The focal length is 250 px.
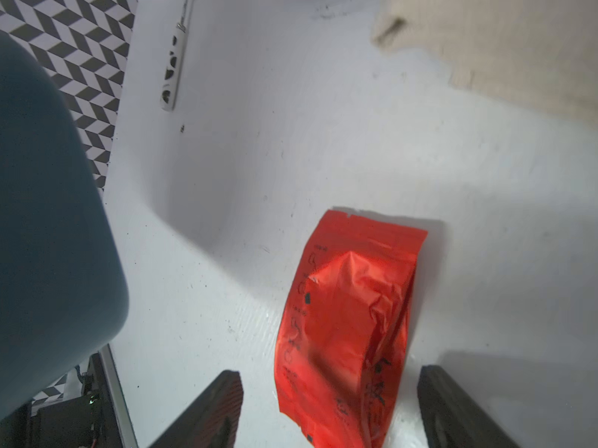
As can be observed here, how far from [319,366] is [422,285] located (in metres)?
0.052

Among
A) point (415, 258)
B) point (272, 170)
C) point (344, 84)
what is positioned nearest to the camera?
point (415, 258)

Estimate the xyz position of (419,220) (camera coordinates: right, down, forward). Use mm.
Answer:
(49, -1, 101)

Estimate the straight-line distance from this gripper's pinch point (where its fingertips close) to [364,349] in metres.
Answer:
0.019

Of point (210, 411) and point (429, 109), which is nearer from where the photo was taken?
point (210, 411)

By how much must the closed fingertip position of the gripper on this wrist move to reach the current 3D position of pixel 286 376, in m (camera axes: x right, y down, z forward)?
(-0.014, 0.011, 0.019)

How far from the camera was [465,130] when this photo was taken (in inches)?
3.68

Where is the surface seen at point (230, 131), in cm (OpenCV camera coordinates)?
(-5.4, -6.9, 20.5)

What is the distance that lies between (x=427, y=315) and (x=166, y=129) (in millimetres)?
321

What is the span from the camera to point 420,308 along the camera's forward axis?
0.097 m

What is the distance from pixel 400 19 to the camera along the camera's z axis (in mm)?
116

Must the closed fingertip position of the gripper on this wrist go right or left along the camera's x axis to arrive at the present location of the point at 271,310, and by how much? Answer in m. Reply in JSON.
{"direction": "left", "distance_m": 0.025}

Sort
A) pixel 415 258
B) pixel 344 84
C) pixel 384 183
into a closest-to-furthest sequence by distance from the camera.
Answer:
pixel 415 258 → pixel 384 183 → pixel 344 84

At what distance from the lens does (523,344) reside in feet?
0.251

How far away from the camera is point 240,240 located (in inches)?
6.99

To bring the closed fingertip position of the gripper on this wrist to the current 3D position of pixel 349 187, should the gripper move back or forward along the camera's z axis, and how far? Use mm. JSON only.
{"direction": "forward", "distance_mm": 31}

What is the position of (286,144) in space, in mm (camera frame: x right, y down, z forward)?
(-7, -46, 158)

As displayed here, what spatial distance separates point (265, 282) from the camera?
0.157 metres

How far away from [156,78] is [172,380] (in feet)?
1.128

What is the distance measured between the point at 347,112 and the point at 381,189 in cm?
4.4

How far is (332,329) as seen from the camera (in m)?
0.102

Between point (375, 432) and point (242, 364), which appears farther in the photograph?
point (242, 364)

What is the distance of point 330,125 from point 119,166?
1.404 feet

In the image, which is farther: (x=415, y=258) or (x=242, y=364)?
(x=242, y=364)

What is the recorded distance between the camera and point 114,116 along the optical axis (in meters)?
0.531

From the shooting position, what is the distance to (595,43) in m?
0.064

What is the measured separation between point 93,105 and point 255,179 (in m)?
0.532
